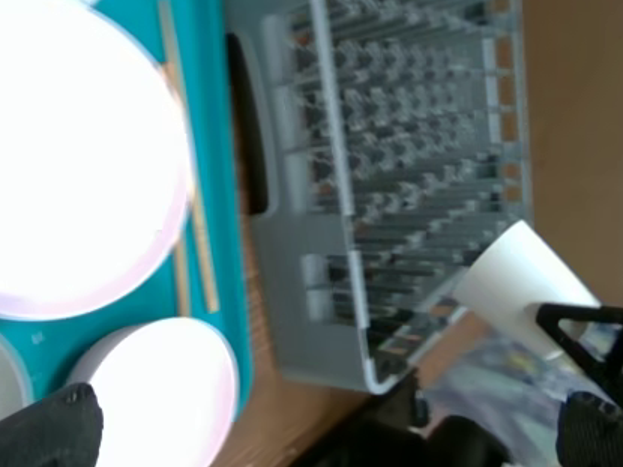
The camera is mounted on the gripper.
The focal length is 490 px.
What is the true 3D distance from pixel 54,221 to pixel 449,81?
The distance is about 20.5 inches.
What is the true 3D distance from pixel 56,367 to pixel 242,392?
The distance is about 6.1 inches.
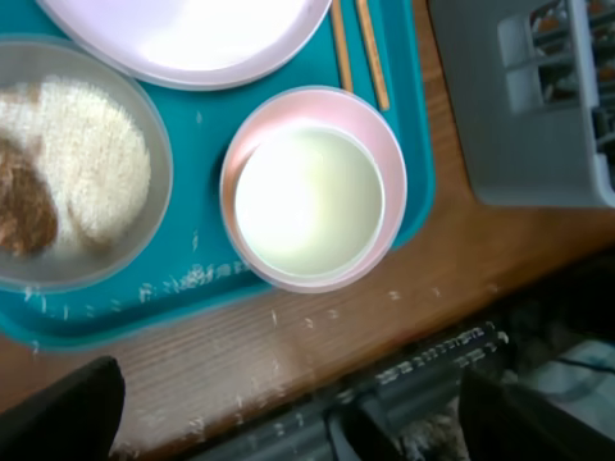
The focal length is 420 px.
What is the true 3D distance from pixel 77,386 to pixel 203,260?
The distance is about 7.8 inches.
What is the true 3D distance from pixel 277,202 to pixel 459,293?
The distance is about 7.3 inches.
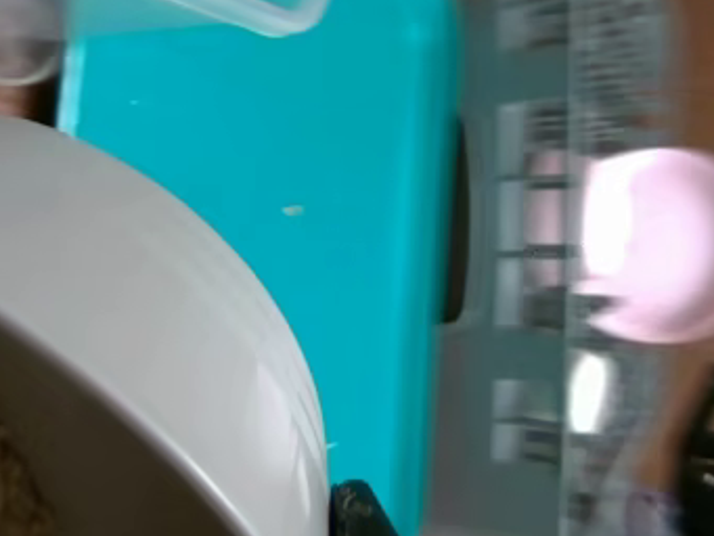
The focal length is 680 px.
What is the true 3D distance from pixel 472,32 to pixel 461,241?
The distance is about 5.7 inches.
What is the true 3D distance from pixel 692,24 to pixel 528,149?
The distance is about 27.1 inches.
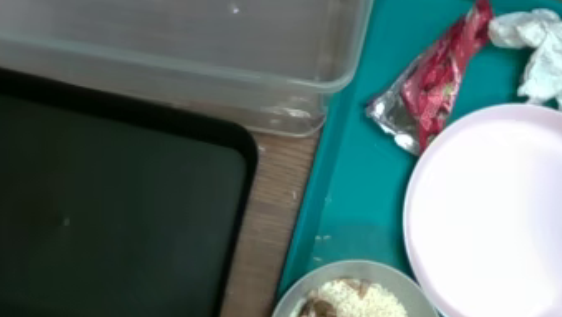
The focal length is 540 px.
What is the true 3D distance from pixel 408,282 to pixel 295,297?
The distance is about 3.1 inches.
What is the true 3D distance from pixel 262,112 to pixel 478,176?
The distance is about 6.8 inches.
